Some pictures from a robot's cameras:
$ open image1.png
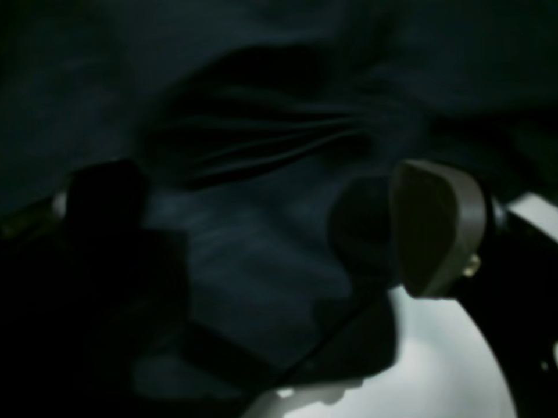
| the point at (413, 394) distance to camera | 15.4cm. |
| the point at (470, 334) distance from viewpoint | 17.0cm. |
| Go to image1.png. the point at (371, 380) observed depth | 14.3cm. |
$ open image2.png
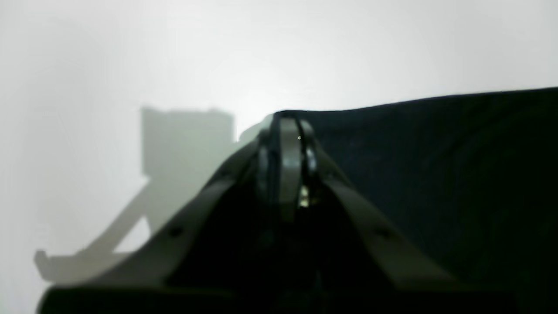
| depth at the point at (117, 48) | 11.0cm. |
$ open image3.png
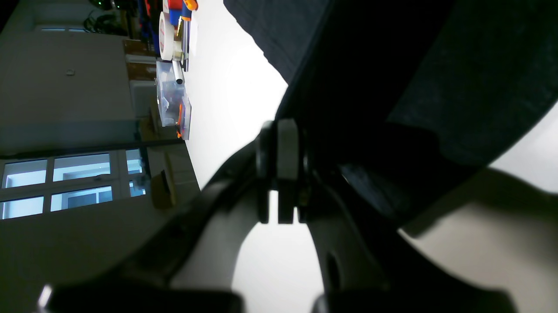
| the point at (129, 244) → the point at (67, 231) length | 49.6cm. |
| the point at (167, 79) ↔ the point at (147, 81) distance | 259.1cm. |
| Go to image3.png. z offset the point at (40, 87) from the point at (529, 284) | 266.3cm. |
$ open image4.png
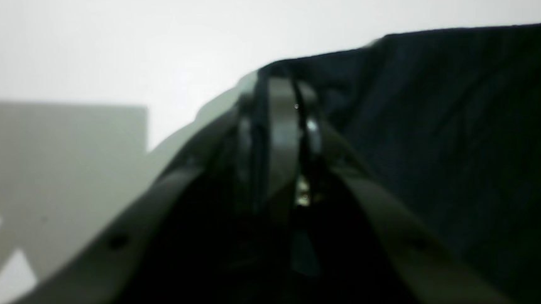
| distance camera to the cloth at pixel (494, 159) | 15.6cm. |
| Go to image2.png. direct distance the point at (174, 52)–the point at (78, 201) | 8.8cm. |
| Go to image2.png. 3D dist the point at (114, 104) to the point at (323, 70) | 10.6cm. |
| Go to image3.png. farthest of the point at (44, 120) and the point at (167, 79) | The point at (44, 120). |
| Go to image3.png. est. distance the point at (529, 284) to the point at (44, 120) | 372.7cm. |
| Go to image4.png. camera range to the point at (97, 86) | 11.5cm. |
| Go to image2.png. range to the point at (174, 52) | 11.4cm. |
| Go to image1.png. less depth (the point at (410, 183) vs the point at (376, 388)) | The point at (410, 183). |
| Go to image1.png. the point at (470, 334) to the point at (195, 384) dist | 14.8cm. |
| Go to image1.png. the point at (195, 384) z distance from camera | 10.1cm. |
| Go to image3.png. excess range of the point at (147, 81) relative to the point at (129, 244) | 83.0cm. |
